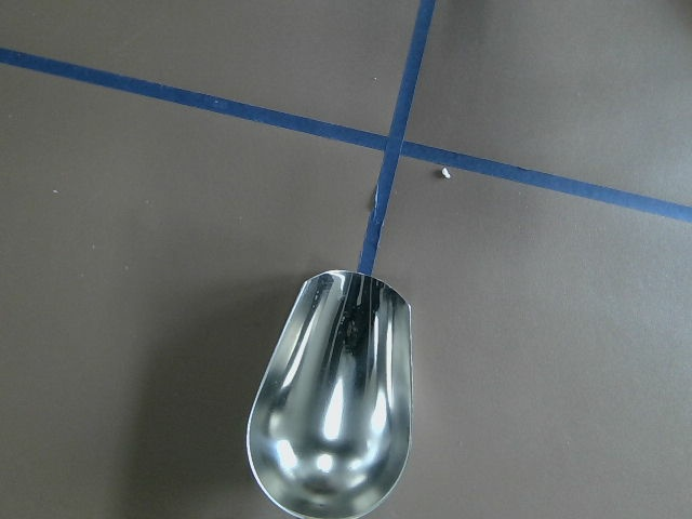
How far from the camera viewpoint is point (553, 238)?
34.2cm

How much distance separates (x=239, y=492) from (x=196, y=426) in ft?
0.173

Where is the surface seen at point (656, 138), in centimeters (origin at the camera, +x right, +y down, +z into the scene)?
(21.4, -8.2, 34.4)

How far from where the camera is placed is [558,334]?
341 mm

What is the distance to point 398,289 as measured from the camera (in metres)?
0.340

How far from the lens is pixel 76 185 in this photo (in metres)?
0.337

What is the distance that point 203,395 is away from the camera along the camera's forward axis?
33.6cm

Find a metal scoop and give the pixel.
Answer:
(335, 400)

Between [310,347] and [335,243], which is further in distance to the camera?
[335,243]

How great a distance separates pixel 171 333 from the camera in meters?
0.336

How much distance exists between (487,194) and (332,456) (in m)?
0.201

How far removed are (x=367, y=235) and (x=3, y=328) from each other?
0.826 feet

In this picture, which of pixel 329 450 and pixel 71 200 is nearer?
pixel 329 450

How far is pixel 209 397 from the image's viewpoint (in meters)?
0.336

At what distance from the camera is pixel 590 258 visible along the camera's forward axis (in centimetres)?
34.2

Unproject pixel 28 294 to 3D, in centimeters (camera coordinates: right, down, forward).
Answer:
(-21.4, 2.5, 33.5)

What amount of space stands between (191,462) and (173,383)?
0.178 ft
